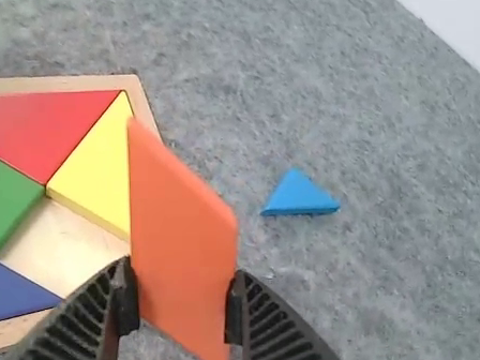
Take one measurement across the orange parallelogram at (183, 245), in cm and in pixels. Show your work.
True span ≈ 3.0 cm
Opposite edges: (131, 247), (237, 244)
Span in pixels = √((237 − 131)² + (247 − 244)²) = 106 px
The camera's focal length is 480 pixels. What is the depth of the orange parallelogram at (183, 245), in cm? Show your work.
Distance from the camera = focal length × true span ÷ span in pixels = 480 × 3.0 ÷ 106 = 13.6 cm
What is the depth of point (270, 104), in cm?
29.5
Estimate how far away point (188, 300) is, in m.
0.135
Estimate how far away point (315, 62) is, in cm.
33.0
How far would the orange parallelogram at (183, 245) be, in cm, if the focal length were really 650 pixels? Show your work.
Distance from the camera = focal length × true span ÷ span in pixels = 650 × 3.0 ÷ 106 = 18.4 cm
